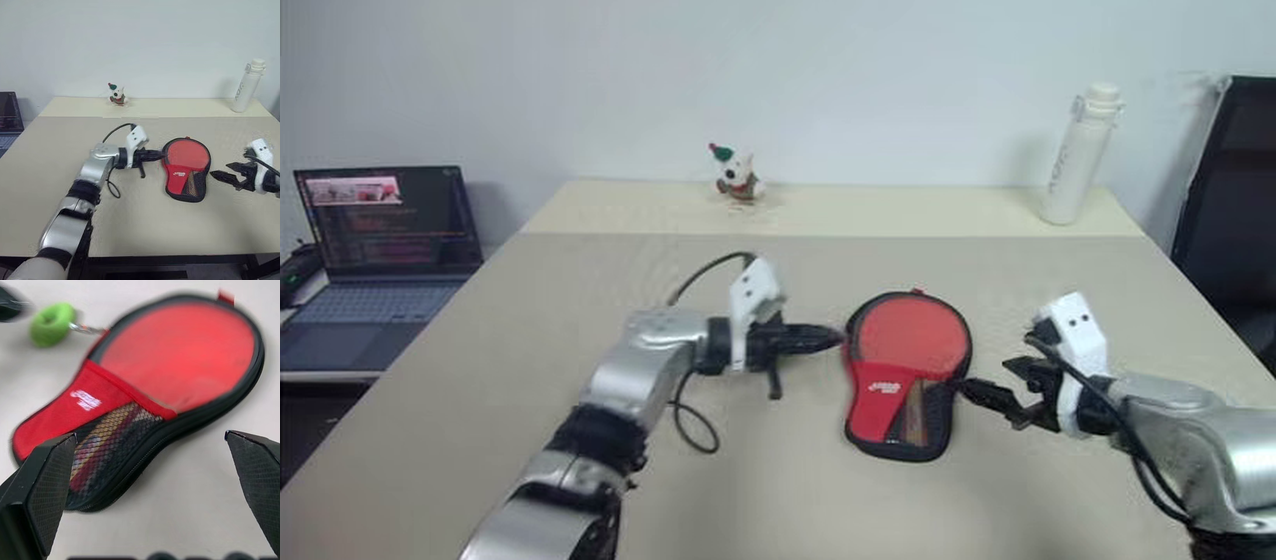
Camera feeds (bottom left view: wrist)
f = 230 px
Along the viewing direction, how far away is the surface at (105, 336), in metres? Approx. 0.236 metres.
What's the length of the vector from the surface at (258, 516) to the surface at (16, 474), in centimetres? Approx. 8.2 centimetres.
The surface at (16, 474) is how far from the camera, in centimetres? Approx. 6.5 centimetres.
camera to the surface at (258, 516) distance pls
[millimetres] Approx. 82 millimetres.
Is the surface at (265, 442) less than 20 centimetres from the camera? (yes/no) Yes.
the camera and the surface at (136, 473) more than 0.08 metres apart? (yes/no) Yes.
